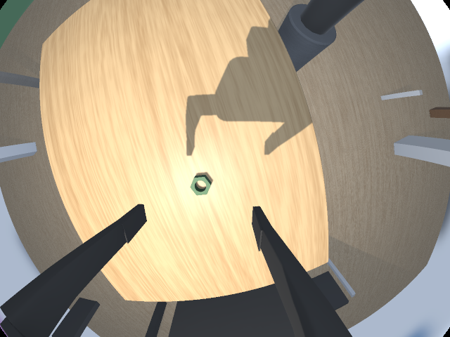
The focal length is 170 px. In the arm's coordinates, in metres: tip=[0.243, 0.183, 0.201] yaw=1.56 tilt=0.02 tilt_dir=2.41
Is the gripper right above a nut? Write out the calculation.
Nut: at (200, 190)
Where the gripper would land: (209, 177)
Offset right in the picture ≈ -0.013 m
Offset up in the picture ≈ -0.018 m
Picture right, in the arm's axes = (cos(yaw), sin(yaw)) = (cos(1.56), sin(1.56)) = (0.011, 1.000)
Picture up, in the arm's axes = (-sin(yaw), cos(yaw)) = (-1.000, 0.011)
Move = offset right * picture right + offset up * picture up = -0.013 * (0.011, 1.000) + (-0.018) * (-1.000, 0.011) = (0.018, -0.013) m
Target = tip + move = (0.243, 0.183) + (0.018, -0.013) = (0.261, 0.170) m
Distance to move = sqrt(0.018^2 + (-0.013)^2) = 0.022 m
Lined up (within 0.02 m)? 0.022 >= 0.02, so no
